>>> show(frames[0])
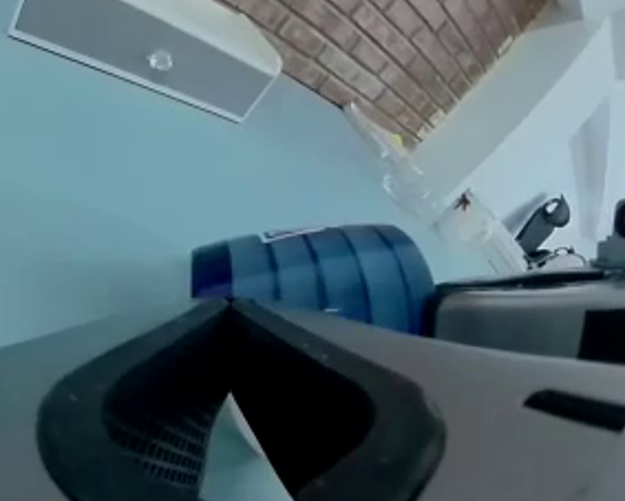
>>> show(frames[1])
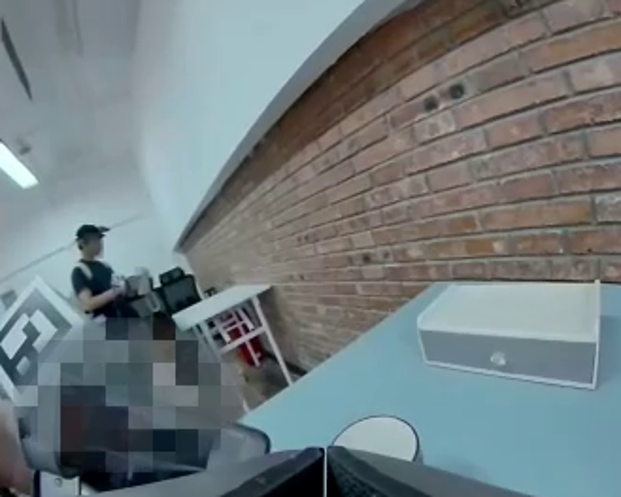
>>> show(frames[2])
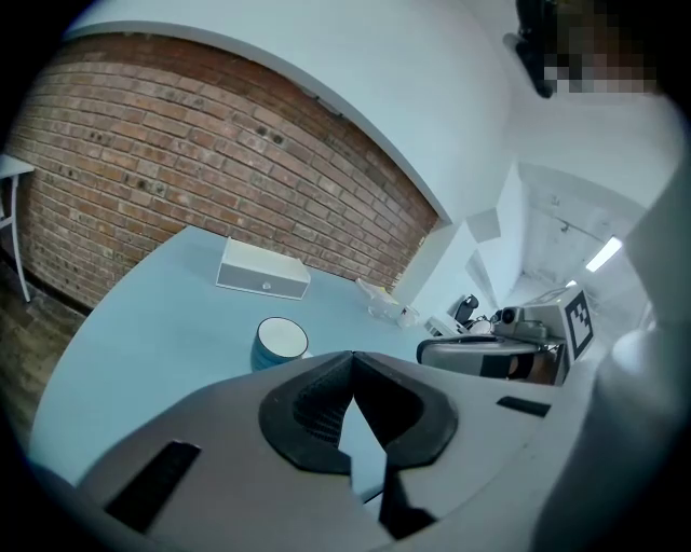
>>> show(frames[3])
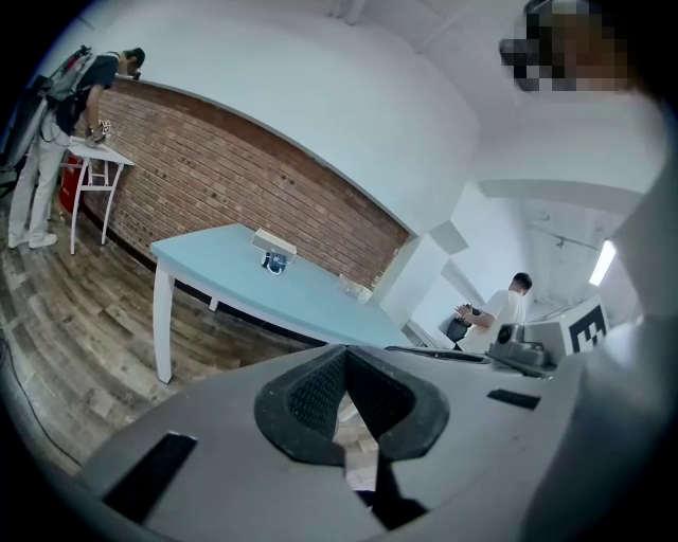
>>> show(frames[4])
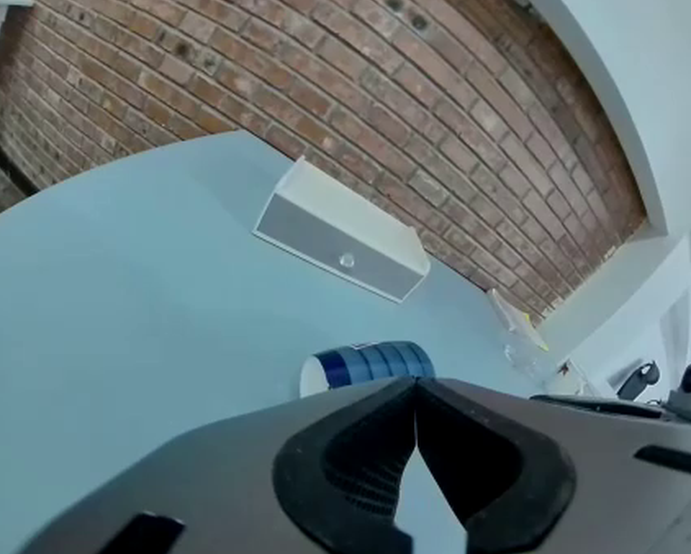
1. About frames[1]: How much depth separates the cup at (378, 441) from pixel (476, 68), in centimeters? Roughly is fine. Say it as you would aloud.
thirty-one centimetres
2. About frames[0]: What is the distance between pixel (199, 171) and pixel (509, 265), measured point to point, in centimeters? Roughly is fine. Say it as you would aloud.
one hundred thirty-nine centimetres
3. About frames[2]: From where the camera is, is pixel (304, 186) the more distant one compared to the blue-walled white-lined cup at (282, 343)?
yep
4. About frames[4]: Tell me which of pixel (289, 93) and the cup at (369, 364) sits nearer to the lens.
the cup at (369, 364)
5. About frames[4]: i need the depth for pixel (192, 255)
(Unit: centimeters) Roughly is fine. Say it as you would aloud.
twenty-four centimetres
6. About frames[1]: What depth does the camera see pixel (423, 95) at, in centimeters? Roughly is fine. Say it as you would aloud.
sixty-two centimetres
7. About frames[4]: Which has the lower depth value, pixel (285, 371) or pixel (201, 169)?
pixel (285, 371)
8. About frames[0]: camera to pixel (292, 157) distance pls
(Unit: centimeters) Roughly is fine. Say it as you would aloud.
thirty-eight centimetres
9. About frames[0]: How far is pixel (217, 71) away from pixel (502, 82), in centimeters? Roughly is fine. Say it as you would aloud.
ninety-five centimetres
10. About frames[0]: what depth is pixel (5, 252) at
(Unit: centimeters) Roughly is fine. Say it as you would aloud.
eleven centimetres
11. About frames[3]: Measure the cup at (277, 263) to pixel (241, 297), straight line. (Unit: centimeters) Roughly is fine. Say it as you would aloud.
twenty-six centimetres
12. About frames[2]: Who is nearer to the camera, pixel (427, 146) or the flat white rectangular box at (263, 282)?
the flat white rectangular box at (263, 282)
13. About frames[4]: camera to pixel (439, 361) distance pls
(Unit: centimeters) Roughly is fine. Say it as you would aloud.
thirty-four centimetres
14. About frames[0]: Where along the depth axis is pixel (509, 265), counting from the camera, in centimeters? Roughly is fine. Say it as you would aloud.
one hundred thirty-two centimetres
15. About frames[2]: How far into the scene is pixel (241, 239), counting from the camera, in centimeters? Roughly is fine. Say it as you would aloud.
sixty centimetres
